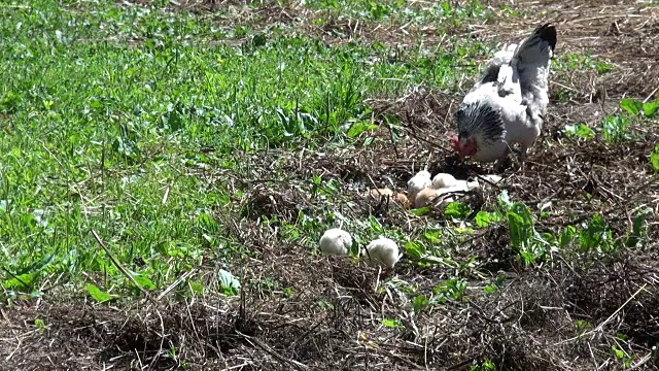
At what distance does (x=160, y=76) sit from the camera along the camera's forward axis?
7.75 m

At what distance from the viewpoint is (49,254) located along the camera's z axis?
4.31 metres

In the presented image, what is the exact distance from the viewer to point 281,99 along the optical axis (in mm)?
6984

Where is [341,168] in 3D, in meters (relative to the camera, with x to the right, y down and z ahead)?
(0.07, -0.10, 5.82)

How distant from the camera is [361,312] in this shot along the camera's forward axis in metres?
4.04

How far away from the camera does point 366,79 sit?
25.2ft

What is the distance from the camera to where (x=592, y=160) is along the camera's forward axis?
5.92m

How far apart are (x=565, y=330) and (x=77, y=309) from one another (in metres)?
1.84

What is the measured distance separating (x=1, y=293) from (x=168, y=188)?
144 centimetres

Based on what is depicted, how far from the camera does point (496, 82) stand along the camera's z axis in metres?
6.33

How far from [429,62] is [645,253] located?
14.4 feet

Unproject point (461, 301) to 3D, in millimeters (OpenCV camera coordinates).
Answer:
(531, 465, 4125)

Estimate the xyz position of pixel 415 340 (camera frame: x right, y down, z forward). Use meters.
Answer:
(0.32, 0.58, 3.82)

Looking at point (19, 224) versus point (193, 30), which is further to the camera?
point (193, 30)

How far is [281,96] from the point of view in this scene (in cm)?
709

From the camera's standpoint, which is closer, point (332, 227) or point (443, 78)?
point (332, 227)

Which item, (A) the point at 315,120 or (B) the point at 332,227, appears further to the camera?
(A) the point at 315,120

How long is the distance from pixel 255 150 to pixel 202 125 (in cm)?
55

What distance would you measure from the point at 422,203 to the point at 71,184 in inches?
72.1

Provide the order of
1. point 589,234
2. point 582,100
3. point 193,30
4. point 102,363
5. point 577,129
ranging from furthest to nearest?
point 193,30 > point 582,100 > point 577,129 > point 589,234 > point 102,363

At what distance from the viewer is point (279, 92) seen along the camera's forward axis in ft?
23.8

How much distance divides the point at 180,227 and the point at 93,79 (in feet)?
9.87

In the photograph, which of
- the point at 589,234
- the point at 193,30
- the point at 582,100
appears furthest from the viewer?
the point at 193,30
